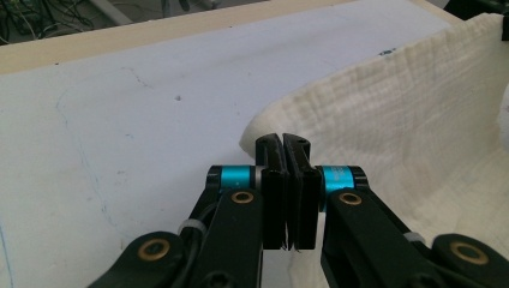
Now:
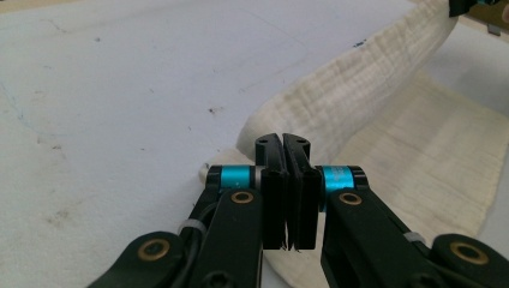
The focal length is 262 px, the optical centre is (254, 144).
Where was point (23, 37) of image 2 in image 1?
[105, 91]
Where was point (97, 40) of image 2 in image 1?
[178, 98]
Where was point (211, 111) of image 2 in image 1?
hidden
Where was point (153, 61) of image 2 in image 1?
[236, 134]
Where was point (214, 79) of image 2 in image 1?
hidden
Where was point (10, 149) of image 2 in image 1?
[92, 256]
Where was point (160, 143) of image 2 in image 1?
hidden
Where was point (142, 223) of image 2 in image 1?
out of view
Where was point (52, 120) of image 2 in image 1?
[134, 215]
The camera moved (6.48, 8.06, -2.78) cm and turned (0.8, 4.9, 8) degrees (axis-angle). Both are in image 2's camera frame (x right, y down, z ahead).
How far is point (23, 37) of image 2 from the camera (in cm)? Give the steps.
Same point in image 1: (105, 91)
Lens distortion: small
Without the rotation = (105, 91) rotated by (-0.8, -4.9, -8) degrees = (68, 116)
Disparity in y = 116 − 37 = 79 px
Pixels from centre = 116 − 144 = -28 px
Depth = (focal length × move down − pixels from centre × move ahead) / disparity = (262 × 8.06 − (-28) × (-2.78)) / 79 = (2111.72 − 77.84) / 79 = 2033.88 / 79 = 25.7 cm
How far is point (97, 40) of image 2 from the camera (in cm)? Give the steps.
Same point in image 1: (178, 98)
Lens distortion: small
Without the rotation = (178, 98) rotated by (-0.8, -4.9, -8) degrees = (148, 113)
Disparity in y = 113 − 40 = 73 px
Pixels from centre = 113 − 144 = -31 px
Depth = (focal length × move down − pixels from centre × move ahead) / disparity = (262 × 8.06 − (-31) × (-2.78)) / 73 = (2111.72 − 86.18) / 73 = 2025.54 / 73 = 27.7 cm
